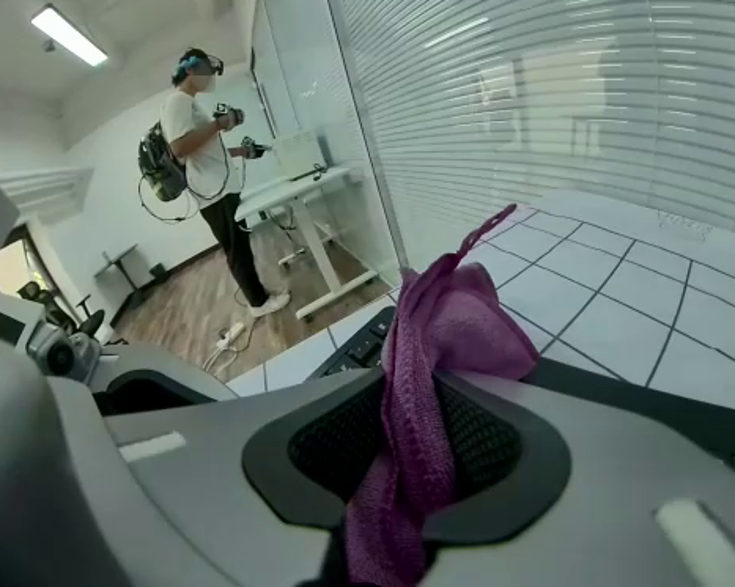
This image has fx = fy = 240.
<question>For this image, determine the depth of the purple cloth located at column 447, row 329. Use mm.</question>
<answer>~110 millimetres</answer>
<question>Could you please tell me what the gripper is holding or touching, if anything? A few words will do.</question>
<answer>A purple cloth</answer>
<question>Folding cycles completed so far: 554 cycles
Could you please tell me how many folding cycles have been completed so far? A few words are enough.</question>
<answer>554 cycles</answer>
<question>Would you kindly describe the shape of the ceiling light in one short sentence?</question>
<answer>The ceiling light is a long, narrow rectangle.</answer>
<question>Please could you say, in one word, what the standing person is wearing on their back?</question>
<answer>Backpack</answer>
